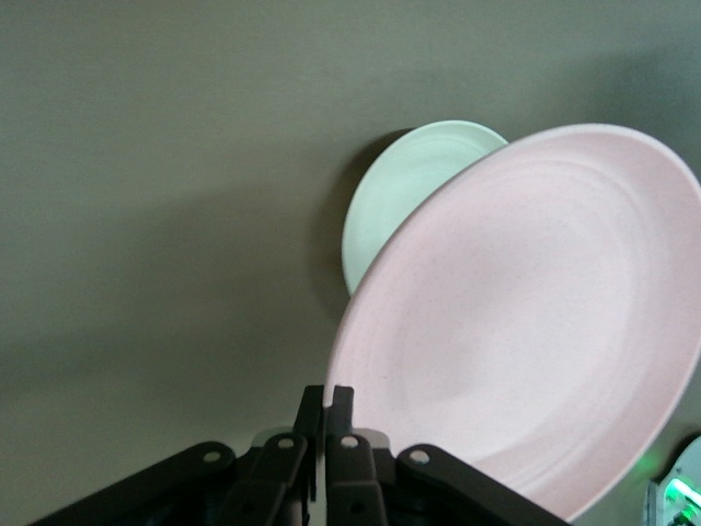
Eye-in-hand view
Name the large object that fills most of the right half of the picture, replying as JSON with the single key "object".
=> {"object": "pink plate"}
closer to camera: the pink plate located at (537, 318) or the point located at (405, 192)? Reply in plain English.
=> Pretty sure it's the pink plate.
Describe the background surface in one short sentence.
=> It is a plain, grey surface with soft shadows.
what depth is the point at (388, 195) at
Reply in plain English.
=> It's about 0.327 m away.
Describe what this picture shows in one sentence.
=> A black gripper is at the rim of a tilted pale pink plate, with a smaller pale green plate partly hidden behind it and part of a device with a glowing green light in the lower right corner.
How far away from the viewer does the point at (561, 444) sit? Reply in plain English.
=> The point at (561, 444) sits about 0.208 m away.
Camera-to-point at (657, 235) range? Reply in plain English.
=> Roughly 0.175 m.
